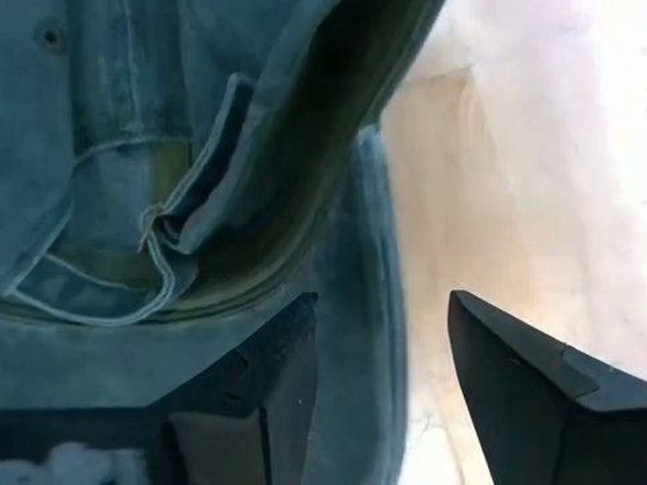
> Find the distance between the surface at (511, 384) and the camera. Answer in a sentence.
Its depth is about 7.4cm.
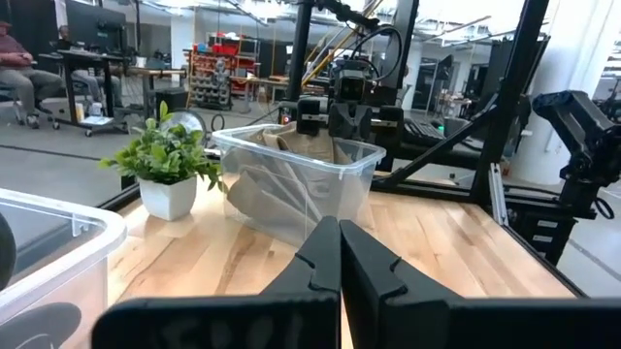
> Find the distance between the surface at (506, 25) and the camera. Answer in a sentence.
Its depth is about 372.5cm.
